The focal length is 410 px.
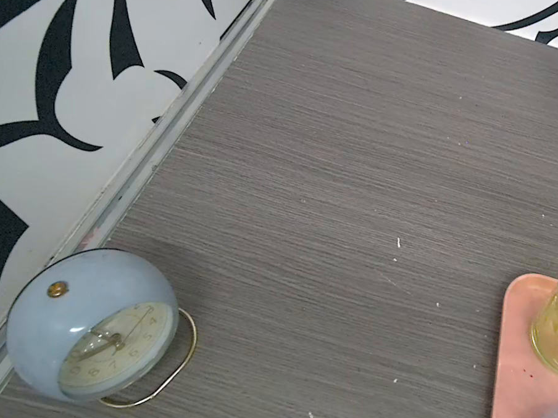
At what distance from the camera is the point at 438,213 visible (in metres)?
0.402

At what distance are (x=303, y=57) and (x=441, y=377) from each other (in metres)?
0.399

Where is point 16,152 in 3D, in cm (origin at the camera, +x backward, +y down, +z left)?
(-42.1, -4.2, 20.2)

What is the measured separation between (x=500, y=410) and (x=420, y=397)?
0.066 metres

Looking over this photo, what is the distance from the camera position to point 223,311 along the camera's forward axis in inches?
14.79

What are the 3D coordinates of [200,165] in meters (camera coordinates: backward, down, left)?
(-0.465, -0.041, 0.072)

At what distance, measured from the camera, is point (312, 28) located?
57.7 centimetres

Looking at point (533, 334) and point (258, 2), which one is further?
point (258, 2)

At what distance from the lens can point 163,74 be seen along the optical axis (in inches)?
21.70

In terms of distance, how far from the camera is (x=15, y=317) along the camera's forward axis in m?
0.292

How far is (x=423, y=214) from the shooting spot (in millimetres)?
403

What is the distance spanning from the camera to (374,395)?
32.0 centimetres

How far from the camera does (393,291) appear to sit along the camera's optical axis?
14.32 inches

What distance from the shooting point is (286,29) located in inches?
22.81

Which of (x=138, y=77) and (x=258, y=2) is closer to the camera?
(x=138, y=77)

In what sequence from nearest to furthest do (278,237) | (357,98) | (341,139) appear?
(278,237) < (341,139) < (357,98)

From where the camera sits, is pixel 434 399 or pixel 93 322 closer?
pixel 93 322

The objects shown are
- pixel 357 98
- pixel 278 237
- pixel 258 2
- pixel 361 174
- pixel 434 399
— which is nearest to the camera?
pixel 434 399

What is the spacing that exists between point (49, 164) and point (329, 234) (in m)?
0.256

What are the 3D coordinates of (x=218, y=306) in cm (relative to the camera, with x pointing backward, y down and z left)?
(-37.9, 7.7, 4.5)

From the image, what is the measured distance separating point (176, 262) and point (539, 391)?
33.0 centimetres

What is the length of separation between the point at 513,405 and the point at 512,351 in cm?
4.2

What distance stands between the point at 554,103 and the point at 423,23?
8.61 inches
